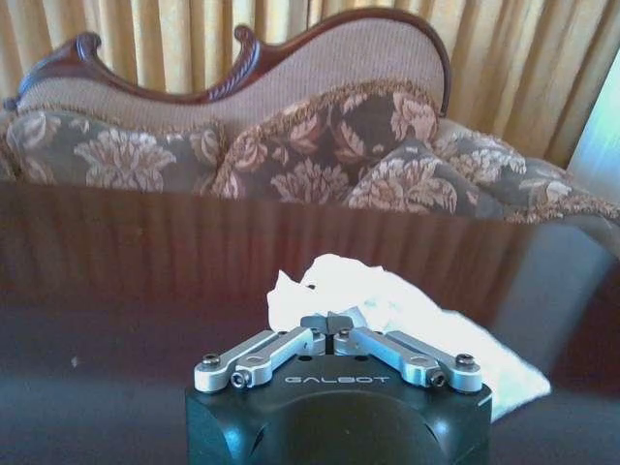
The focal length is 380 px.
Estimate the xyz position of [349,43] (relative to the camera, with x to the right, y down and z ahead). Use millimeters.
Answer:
(157, -695, 1367)

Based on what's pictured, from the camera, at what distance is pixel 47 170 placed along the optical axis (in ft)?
4.061

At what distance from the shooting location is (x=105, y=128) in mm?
1281

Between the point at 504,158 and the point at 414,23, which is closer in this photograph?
the point at 504,158

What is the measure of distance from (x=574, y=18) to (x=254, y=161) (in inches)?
72.25

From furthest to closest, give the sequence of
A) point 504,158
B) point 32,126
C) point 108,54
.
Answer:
1. point 108,54
2. point 32,126
3. point 504,158

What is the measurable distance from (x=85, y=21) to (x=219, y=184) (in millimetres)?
1246

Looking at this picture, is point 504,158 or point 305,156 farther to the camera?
point 305,156

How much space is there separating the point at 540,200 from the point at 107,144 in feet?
4.196

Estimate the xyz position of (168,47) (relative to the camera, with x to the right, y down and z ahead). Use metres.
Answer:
(-0.680, -0.921, 1.854)

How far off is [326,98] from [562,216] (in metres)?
0.777

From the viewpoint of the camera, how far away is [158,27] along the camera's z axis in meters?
1.827

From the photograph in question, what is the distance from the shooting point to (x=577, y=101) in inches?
80.10

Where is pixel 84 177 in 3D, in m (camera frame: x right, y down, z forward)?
(-0.740, -0.190, 1.258)

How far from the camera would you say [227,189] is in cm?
129.5

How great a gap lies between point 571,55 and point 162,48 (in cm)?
208.4

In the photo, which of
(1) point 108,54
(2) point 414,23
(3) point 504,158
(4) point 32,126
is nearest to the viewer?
(3) point 504,158

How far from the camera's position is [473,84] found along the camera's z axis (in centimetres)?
199.8

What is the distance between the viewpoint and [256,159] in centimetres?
126.0

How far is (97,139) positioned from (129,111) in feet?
0.675

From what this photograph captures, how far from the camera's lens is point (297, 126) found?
49.52 inches

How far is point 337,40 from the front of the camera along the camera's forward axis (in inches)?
54.04

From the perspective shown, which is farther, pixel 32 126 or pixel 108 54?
pixel 108 54
